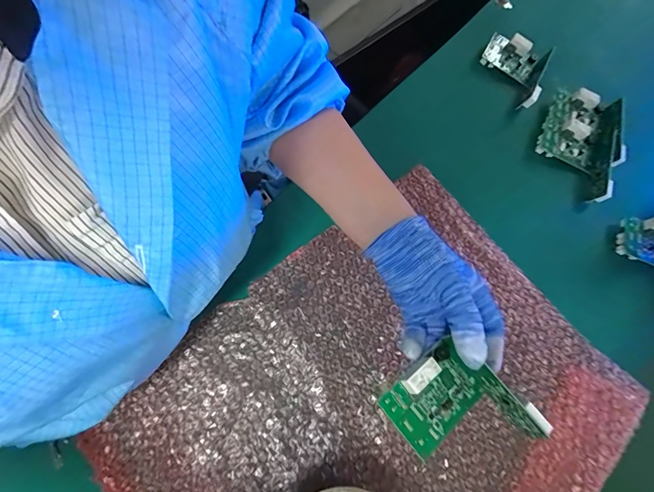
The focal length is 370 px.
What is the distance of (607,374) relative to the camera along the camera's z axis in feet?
1.293

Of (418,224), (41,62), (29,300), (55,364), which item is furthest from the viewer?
(418,224)

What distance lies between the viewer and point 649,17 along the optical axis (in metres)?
0.631

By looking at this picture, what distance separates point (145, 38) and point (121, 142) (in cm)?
4.5

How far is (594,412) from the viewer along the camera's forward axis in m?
0.377

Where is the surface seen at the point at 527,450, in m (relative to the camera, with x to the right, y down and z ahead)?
(0.202, 0.207, 0.373)

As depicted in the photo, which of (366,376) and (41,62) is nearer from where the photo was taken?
(41,62)

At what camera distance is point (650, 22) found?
25.07 inches

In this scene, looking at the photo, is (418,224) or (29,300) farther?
(418,224)

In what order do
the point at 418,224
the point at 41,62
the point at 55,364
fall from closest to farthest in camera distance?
the point at 41,62 < the point at 55,364 < the point at 418,224

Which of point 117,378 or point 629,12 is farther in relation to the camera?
point 629,12

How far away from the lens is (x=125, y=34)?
0.155m

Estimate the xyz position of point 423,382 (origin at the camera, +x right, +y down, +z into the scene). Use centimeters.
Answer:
(7.5, 10.6, 28.8)

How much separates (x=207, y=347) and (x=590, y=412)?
40.4 centimetres

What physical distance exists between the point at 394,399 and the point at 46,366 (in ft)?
0.760

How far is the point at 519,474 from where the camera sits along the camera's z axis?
1.191 feet

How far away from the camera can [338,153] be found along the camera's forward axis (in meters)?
0.345

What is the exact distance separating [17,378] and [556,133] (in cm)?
59.0

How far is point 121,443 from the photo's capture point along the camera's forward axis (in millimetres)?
364

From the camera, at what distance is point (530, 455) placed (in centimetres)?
36.9

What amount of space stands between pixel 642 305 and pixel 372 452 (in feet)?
1.245

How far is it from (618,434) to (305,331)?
1.070 ft

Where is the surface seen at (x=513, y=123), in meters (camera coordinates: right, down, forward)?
(0.264, -0.173, 0.523)
